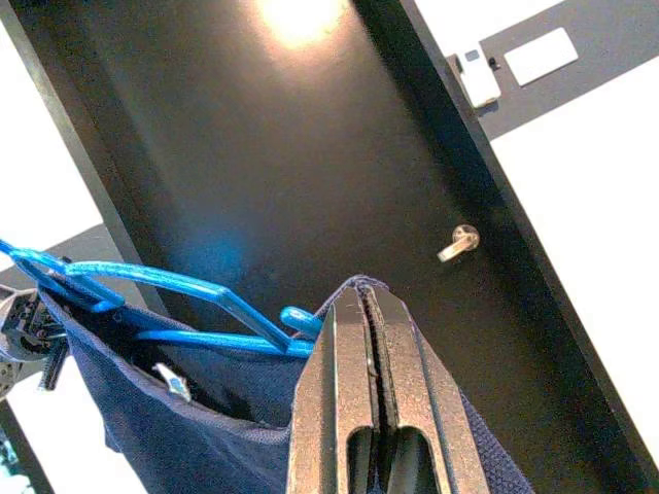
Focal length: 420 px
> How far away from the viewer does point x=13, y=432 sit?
Approx. 96.4 centimetres
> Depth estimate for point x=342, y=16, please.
Approx. 96.5 centimetres
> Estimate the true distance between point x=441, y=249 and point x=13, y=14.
Approx. 103.6 centimetres
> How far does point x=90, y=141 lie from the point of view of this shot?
Approx. 85.6 centimetres
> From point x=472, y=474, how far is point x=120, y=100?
Approx. 106.7 centimetres
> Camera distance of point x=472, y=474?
Approx. 6.0 centimetres
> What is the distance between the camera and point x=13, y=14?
Approx. 86.2 centimetres
